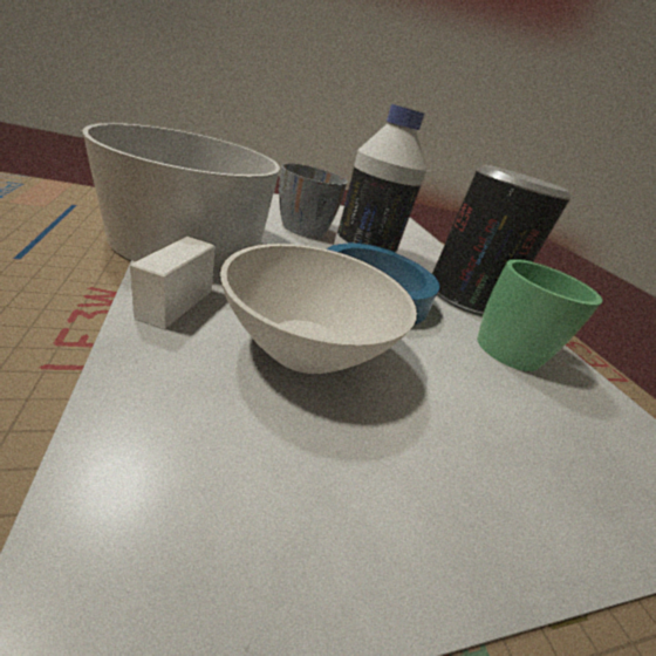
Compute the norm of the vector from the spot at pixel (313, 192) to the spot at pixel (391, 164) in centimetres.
8.0
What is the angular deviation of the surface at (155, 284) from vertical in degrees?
0
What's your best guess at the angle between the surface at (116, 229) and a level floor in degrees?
84
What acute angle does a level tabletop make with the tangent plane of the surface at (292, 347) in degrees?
65
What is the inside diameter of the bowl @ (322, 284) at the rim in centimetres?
10.0
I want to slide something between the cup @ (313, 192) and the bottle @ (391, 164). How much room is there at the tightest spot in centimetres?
0.7
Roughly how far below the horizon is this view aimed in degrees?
32
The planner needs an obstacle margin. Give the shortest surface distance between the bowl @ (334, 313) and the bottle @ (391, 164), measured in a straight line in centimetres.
10.5
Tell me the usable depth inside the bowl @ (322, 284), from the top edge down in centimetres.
4.0
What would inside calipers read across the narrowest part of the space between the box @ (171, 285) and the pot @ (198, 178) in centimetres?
1.2
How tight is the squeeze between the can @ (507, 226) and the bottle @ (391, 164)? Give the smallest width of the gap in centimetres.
4.1
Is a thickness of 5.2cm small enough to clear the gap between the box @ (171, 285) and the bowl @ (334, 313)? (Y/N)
N
